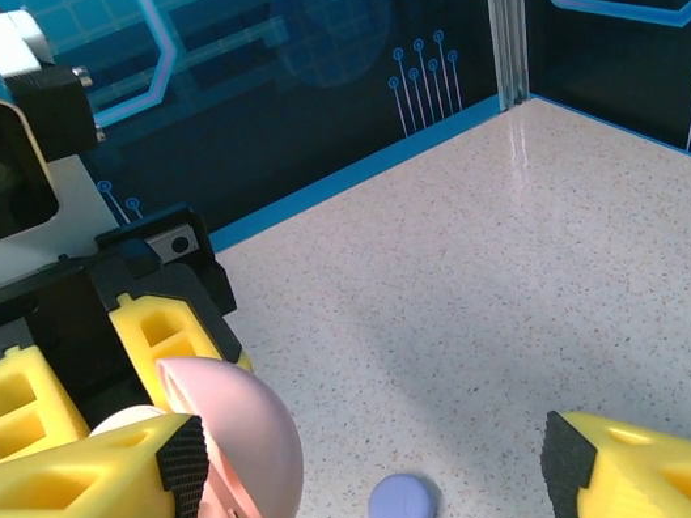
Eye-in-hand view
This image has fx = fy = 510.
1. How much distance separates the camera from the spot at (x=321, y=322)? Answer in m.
Depth: 0.569 m.
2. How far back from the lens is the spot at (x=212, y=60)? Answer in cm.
Close to 67.7 cm.
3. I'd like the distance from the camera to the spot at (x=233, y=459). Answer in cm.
Depth: 9.4 cm.
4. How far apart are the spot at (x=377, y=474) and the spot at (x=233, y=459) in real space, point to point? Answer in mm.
About 356 mm, straight-line.
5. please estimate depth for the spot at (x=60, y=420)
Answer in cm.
Somewhere near 12.1 cm.
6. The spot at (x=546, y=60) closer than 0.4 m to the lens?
No.
